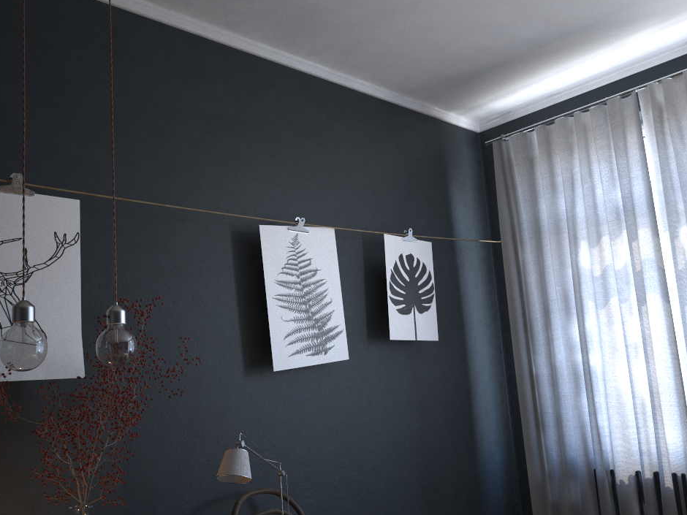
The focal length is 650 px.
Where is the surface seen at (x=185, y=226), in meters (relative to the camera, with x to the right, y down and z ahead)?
(-0.67, -0.13, 2.76)

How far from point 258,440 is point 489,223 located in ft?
7.63

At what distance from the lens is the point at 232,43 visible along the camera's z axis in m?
3.10

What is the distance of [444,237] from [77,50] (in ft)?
7.64

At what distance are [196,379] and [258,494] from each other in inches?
21.3

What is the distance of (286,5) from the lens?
2.91 meters

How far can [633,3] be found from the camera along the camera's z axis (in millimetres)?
3115

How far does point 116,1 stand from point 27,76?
54 centimetres

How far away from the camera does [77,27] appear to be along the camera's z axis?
259 centimetres

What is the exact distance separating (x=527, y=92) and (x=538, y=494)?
2.43m

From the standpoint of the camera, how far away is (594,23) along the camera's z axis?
3.27m

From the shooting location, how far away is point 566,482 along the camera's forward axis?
3.69 m

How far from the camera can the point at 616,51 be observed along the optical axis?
3589 millimetres

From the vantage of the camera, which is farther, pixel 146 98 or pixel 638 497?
pixel 638 497

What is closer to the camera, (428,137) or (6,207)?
(6,207)

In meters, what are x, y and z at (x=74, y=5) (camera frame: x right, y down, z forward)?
(-1.07, -1.00, 2.60)

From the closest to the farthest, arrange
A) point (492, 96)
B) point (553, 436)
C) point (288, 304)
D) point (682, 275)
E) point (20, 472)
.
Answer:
point (20, 472) < point (288, 304) < point (682, 275) < point (553, 436) < point (492, 96)

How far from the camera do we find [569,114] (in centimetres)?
383

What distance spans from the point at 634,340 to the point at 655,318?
0.16 meters

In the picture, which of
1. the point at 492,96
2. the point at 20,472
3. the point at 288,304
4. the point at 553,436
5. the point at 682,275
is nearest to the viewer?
the point at 20,472

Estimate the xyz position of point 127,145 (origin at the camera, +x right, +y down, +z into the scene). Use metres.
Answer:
(-0.88, -0.46, 2.65)

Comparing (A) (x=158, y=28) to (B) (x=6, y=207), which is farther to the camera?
(A) (x=158, y=28)

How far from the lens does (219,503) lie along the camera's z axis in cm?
263
